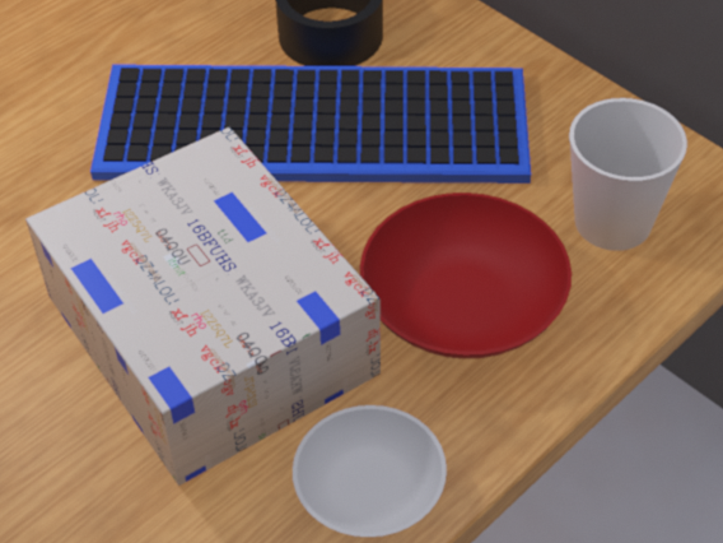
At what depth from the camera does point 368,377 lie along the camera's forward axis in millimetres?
1004

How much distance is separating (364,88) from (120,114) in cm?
20.6

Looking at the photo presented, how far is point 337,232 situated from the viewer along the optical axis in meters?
1.10

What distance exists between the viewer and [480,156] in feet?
3.71

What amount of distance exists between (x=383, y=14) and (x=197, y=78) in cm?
19.2

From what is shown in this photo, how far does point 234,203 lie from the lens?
100.3cm

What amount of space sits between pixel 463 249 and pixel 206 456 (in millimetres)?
269

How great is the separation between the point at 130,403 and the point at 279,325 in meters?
0.12

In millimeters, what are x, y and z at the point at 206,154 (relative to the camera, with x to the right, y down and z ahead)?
(-115, -87, 1035)

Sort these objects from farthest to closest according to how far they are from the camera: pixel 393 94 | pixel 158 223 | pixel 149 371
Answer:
pixel 393 94 > pixel 158 223 > pixel 149 371

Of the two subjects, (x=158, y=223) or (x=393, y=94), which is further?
(x=393, y=94)

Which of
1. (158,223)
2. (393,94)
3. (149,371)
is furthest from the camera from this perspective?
(393,94)

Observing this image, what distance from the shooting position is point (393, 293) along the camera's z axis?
104.7cm

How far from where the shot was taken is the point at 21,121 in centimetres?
118.9

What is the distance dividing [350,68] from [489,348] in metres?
0.32

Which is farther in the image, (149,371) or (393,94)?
(393,94)

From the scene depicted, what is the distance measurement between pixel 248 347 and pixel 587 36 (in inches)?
31.72

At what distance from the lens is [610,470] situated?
1.73m

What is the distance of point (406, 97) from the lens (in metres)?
1.18

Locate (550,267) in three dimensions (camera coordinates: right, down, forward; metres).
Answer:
(0.144, -0.003, 1.045)

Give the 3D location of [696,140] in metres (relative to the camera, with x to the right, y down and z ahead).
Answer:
(0.285, -0.111, 1.162)

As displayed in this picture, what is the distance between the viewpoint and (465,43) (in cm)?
124.7
